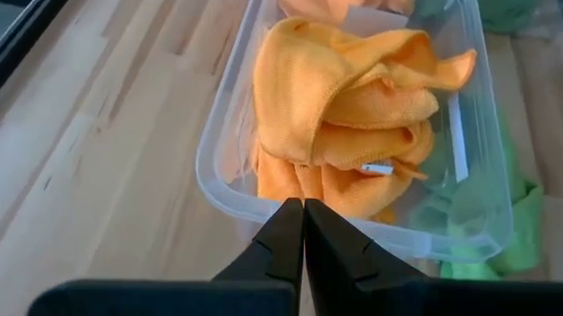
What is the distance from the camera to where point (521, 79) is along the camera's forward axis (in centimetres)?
46.0

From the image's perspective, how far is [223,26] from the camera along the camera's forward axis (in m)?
0.455

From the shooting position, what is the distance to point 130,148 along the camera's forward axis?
0.358 m

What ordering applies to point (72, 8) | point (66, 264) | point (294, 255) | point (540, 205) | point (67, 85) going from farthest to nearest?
point (72, 8)
point (67, 85)
point (540, 205)
point (66, 264)
point (294, 255)

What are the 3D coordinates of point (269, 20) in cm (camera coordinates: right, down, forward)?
(-1.1, -11.5, 27.8)

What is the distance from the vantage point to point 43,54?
40.5 cm

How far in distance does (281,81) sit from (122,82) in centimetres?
26.2

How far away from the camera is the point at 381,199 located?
24.7cm

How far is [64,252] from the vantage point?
0.303 meters

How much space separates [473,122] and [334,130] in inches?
3.98

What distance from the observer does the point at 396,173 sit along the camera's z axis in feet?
0.838

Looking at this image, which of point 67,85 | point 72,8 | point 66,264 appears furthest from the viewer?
point 72,8

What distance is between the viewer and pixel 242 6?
477mm

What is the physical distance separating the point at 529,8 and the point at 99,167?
0.587 meters

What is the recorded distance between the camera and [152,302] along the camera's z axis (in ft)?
0.113

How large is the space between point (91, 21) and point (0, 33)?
1546 millimetres

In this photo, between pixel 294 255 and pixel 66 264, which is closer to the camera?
pixel 294 255

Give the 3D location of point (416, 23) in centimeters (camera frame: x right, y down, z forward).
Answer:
(13.2, -13.2, 33.0)

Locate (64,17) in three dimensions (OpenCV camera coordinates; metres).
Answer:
(-0.289, -0.188, 0.437)

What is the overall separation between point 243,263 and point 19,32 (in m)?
0.487

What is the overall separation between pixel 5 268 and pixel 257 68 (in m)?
0.286

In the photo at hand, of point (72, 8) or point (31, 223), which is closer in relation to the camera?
point (31, 223)

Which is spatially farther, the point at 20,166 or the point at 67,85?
the point at 67,85
